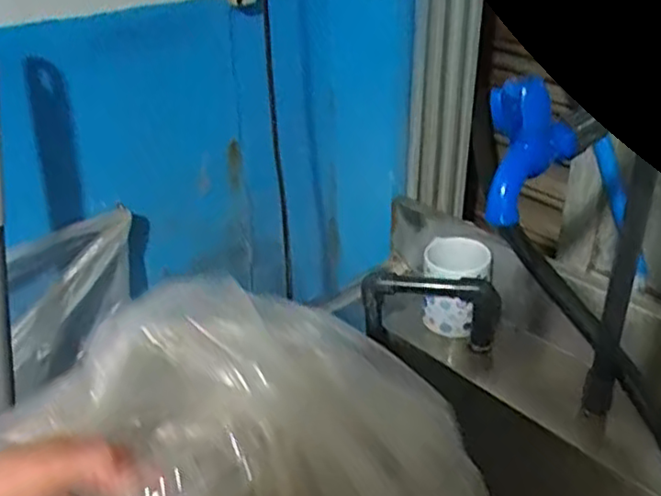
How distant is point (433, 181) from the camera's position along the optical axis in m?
1.021

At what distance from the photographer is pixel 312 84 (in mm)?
1006

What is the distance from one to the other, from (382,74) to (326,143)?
0.148 meters

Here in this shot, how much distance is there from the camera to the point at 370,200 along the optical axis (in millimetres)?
1169

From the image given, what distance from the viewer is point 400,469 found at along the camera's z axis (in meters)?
0.550

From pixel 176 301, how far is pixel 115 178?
42.1 cm

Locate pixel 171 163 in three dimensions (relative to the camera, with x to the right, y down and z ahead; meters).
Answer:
(-0.216, -0.115, 0.929)

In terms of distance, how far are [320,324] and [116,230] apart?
0.381 meters

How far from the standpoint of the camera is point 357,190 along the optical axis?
1.148 meters

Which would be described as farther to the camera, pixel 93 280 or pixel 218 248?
pixel 218 248

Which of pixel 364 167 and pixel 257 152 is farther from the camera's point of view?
pixel 364 167

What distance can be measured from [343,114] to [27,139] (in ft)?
1.631

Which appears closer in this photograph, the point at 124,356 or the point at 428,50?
the point at 124,356

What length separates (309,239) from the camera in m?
1.124

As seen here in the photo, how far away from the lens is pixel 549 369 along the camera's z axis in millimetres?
878

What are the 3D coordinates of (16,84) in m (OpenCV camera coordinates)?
(-0.304, -0.158, 0.665)

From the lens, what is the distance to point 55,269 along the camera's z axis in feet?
2.835

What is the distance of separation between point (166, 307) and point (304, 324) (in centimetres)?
12.4

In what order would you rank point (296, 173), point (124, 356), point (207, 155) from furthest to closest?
point (296, 173), point (207, 155), point (124, 356)

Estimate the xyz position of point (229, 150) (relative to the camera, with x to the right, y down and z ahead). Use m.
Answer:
(-0.137, -0.134, 0.937)

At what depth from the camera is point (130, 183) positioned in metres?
0.894

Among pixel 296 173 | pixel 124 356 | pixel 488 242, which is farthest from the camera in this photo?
pixel 296 173

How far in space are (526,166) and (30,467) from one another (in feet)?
1.146
